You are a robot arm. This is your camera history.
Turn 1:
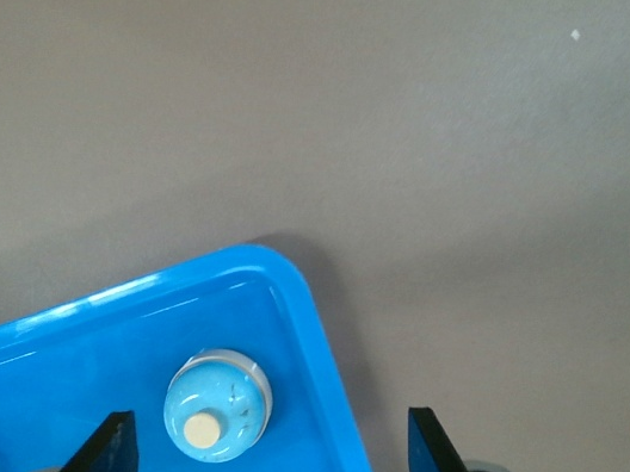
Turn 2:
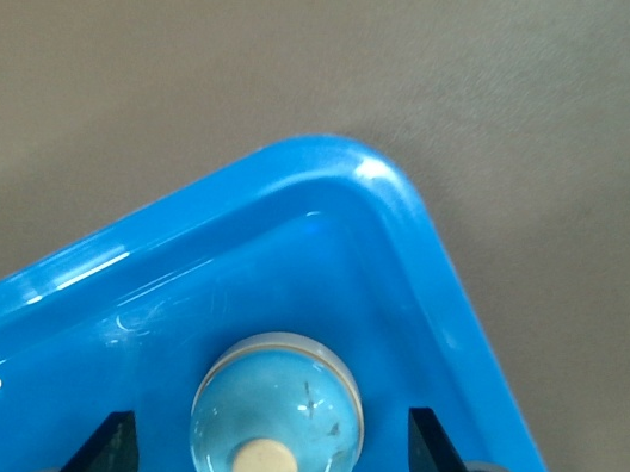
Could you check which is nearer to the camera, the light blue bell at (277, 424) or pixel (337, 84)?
light blue bell at (277, 424)
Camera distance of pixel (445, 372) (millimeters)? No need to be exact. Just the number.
153
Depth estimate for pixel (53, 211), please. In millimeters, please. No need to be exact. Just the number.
182
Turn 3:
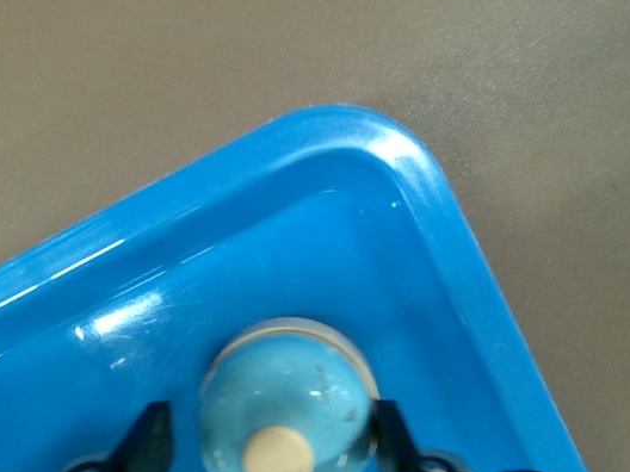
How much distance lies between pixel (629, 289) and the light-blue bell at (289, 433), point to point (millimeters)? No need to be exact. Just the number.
131
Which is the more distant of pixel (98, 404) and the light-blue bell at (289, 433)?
pixel (98, 404)
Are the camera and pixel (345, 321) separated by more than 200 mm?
no
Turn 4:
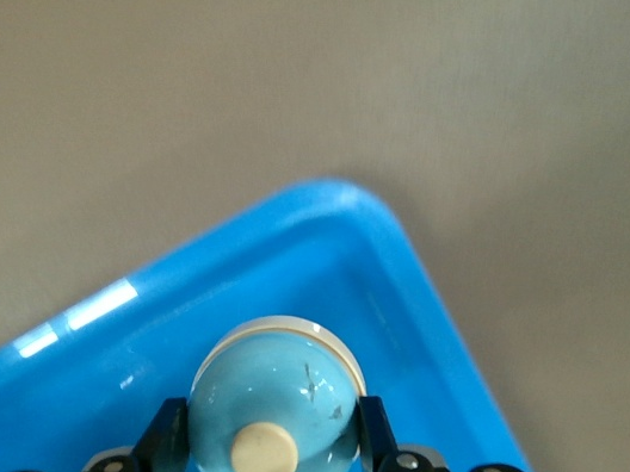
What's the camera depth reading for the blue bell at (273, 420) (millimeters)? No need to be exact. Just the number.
134
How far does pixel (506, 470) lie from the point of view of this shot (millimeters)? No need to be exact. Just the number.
104
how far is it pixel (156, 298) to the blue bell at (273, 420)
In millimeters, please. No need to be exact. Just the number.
86
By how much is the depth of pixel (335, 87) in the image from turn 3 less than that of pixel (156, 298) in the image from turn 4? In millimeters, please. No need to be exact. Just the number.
26
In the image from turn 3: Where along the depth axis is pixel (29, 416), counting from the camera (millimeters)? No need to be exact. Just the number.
177
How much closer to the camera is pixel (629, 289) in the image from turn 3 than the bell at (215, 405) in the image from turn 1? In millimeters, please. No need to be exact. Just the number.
87
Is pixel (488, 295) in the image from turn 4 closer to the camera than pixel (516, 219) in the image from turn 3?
no
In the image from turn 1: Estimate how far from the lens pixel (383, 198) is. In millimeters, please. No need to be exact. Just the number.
274
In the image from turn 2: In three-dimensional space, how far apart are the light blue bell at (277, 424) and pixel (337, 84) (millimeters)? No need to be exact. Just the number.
123
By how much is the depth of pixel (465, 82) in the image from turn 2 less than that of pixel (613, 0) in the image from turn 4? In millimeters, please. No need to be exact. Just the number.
43
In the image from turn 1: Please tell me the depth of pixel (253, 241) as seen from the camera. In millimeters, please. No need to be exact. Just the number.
281
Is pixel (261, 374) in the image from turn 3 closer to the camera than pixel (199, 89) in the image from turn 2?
yes
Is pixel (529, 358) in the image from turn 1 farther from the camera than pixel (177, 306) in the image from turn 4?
yes
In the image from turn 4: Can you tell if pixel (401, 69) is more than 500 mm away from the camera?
no
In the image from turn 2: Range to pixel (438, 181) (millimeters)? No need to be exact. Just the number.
175
